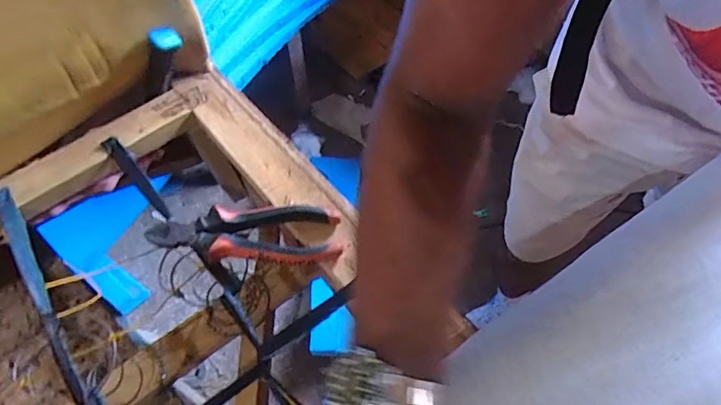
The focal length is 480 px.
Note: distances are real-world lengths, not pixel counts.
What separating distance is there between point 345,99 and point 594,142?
3.200 ft

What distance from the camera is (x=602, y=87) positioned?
0.51 m

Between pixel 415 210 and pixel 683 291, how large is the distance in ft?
0.70

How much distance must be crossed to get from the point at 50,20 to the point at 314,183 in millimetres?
284

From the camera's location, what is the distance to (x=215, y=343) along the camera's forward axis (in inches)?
20.99

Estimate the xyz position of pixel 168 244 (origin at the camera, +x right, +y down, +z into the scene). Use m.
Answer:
(-0.170, 0.037, 0.424)

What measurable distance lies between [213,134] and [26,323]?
0.36 meters

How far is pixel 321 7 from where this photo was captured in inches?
48.45

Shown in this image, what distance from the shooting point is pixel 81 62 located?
1.579 feet

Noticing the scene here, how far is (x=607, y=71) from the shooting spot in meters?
0.49

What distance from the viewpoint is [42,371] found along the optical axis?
58.6cm

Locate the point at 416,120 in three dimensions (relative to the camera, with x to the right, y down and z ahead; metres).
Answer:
(0.037, -0.053, 0.311)

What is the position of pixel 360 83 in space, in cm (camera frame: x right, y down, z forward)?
(0.1, -37.4, 150.0)

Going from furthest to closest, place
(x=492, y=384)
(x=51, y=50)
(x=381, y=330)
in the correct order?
(x=51, y=50), (x=492, y=384), (x=381, y=330)

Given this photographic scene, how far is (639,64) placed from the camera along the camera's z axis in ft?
1.58

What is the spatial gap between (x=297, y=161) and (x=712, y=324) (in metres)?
0.38

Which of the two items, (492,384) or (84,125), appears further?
(84,125)

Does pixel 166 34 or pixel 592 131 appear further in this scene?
pixel 592 131

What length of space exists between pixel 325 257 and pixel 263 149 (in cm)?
15.3

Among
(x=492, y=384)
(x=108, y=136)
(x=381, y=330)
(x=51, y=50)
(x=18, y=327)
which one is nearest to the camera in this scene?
(x=381, y=330)

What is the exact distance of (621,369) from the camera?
0.32 metres

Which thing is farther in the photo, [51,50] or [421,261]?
[51,50]

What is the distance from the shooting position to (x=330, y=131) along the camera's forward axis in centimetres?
139.6
